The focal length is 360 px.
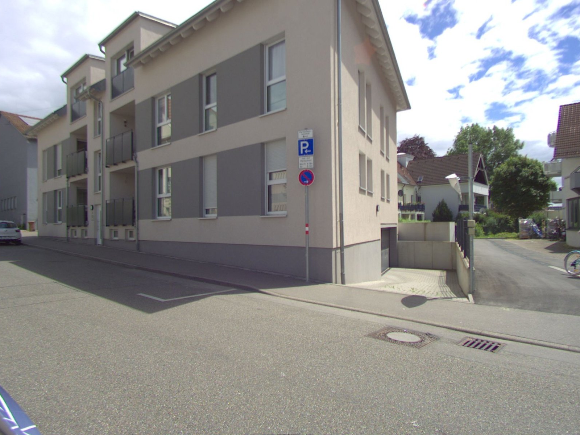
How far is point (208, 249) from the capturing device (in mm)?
12258

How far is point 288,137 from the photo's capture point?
9976 mm

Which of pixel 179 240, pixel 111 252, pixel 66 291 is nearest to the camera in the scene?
pixel 66 291

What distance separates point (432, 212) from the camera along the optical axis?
171 feet

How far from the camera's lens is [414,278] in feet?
53.4

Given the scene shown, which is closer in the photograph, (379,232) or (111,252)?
(379,232)

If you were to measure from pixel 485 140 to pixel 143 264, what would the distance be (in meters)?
67.3

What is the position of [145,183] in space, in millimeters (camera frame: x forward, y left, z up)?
(15309, 6146, 1401)

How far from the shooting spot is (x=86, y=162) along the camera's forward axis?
19966 millimetres

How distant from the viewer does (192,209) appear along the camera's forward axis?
42.7ft

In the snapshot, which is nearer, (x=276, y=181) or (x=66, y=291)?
(x=66, y=291)

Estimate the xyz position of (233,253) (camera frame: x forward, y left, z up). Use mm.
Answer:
(11497, 1780, -1103)

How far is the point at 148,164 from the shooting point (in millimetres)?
15163

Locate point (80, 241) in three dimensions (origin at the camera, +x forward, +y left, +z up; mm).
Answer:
(20358, 11876, -1323)

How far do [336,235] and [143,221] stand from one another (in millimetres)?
9807

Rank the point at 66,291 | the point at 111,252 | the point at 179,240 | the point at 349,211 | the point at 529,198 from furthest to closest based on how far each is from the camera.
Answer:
the point at 529,198 > the point at 111,252 > the point at 179,240 > the point at 349,211 > the point at 66,291

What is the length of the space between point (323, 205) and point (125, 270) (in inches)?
286

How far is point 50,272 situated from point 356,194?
9727mm

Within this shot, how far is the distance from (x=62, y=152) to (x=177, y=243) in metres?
14.2

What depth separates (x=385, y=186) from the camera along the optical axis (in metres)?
16.9

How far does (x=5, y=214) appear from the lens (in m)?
41.2

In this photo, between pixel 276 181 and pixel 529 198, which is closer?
pixel 276 181

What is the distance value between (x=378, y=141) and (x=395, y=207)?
18.6 feet
